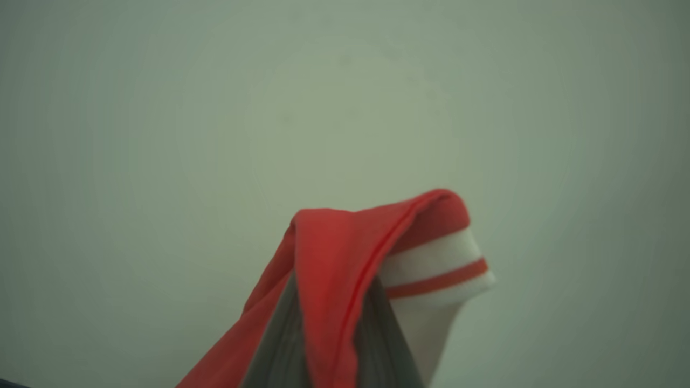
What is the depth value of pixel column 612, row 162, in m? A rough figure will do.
0.48 metres.
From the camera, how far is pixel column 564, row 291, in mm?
539 millimetres.
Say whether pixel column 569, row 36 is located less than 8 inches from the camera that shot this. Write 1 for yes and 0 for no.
0
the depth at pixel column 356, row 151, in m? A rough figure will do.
0.47 metres.
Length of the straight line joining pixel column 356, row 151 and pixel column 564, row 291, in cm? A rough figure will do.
53 centimetres.
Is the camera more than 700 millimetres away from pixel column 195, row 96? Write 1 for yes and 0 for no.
0
